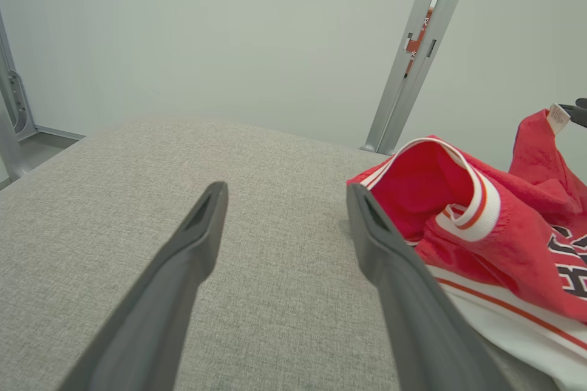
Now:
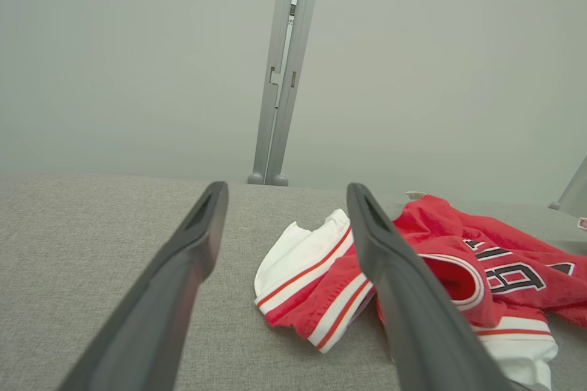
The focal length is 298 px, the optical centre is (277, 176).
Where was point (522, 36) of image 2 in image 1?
out of view
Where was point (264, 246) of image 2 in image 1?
hidden
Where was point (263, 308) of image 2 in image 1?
hidden
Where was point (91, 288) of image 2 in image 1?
[253, 216]
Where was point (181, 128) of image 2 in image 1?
[304, 89]
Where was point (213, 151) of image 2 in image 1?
[330, 116]
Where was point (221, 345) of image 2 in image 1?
[370, 291]
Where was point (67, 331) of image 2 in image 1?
[238, 247]
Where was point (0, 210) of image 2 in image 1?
[170, 140]
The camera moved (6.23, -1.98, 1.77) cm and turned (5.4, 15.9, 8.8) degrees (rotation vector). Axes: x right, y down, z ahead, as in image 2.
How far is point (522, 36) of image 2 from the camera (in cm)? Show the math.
In image 1: out of view, so can't triangulate
Depth by eye ≈ 69.5 cm
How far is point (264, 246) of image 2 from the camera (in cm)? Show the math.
In image 1: hidden, so can't triangulate
Depth by eye ≈ 31.3 cm
